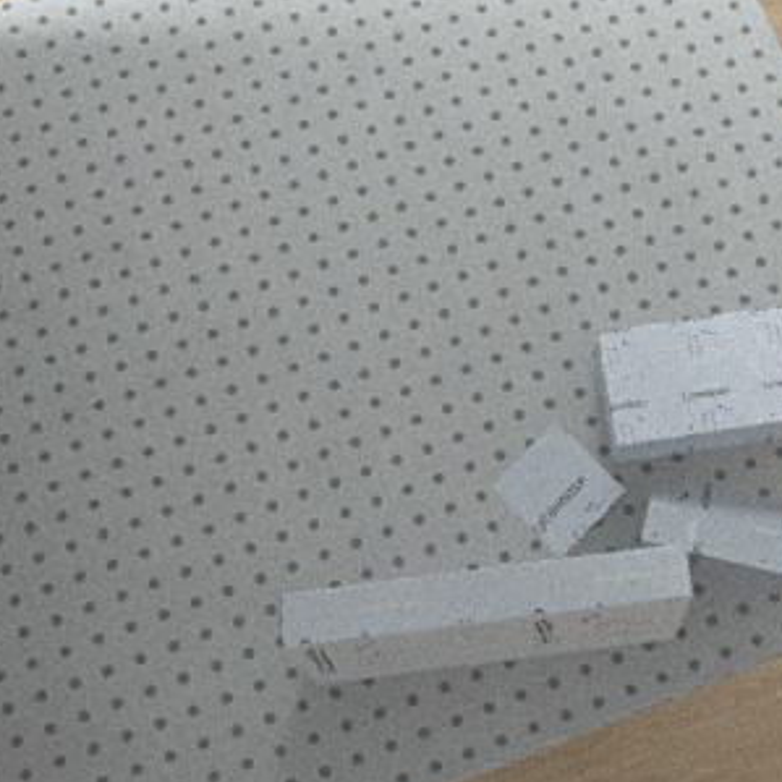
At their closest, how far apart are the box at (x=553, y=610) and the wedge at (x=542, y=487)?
1.3 inches
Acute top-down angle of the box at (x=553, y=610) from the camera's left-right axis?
6°
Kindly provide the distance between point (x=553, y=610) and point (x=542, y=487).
6.9 inches
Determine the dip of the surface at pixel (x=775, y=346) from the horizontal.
0°
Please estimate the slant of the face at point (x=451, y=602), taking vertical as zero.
90°
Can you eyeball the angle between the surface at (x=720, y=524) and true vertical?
48°
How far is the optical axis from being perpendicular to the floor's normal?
70°
